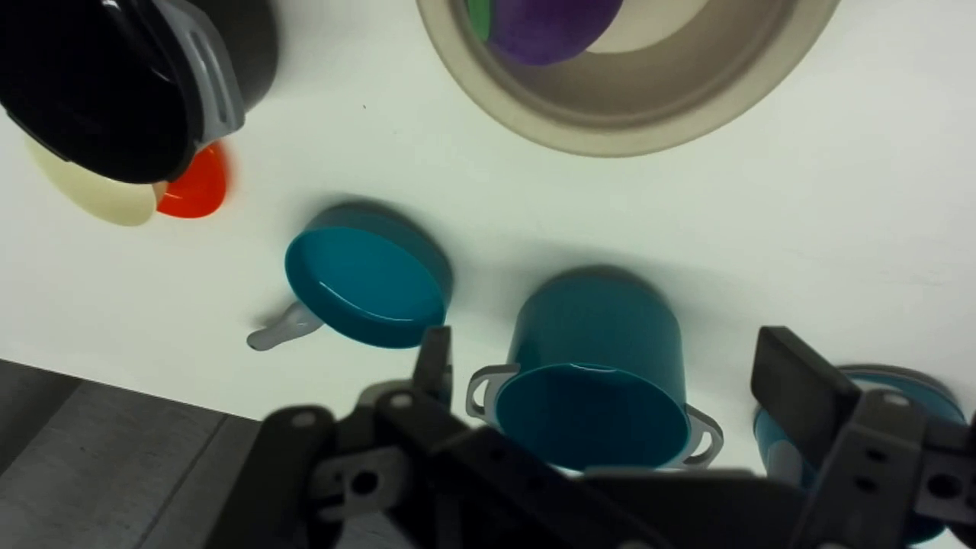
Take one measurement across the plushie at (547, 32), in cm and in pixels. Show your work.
Actual size ≈ 4.7 cm
Opposite edges: (476, 32), (604, 32)
Size in the image = 604 − 476 = 128 px
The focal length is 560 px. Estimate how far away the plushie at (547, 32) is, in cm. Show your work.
Depth = focal length × actual size / size in the image = 560 × 4.7 / 128 = 20.6 cm
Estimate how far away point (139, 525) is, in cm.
84.6
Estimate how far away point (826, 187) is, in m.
0.28
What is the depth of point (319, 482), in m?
0.10
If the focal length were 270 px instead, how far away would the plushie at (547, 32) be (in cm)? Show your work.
Depth = focal length × actual size / size in the image = 270 × 4.7 / 128 = 9.9 cm
